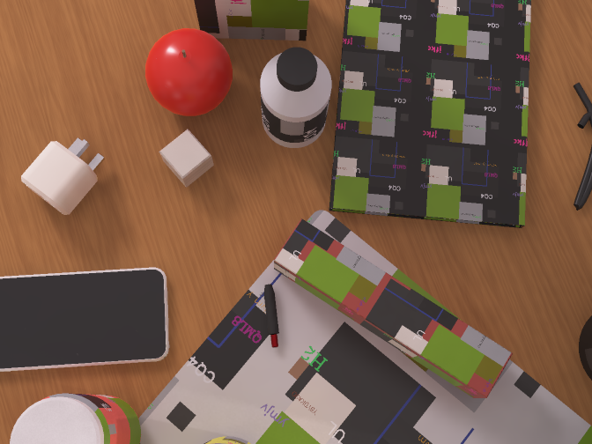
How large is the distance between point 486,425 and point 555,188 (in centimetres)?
20.9

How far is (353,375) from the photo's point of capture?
2.212 ft

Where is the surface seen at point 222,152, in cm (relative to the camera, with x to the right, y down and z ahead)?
(-6.3, -5.9, 71.3)

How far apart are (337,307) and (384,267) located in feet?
0.182

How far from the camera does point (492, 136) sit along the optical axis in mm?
711

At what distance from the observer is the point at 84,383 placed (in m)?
0.670

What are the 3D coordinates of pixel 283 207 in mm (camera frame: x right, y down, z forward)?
(-11, -12, 704)

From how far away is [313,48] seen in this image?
735 millimetres

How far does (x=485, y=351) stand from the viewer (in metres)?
0.635

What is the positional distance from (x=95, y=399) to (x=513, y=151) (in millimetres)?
396

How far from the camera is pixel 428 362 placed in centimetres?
64.4

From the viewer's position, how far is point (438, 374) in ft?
2.204

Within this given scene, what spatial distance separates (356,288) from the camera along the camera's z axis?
2.111ft

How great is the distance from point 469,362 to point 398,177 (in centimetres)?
16.6

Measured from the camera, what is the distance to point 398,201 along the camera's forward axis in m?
0.696

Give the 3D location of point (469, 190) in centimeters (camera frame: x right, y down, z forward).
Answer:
(14.6, -2.6, 70.0)

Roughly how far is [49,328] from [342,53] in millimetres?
337
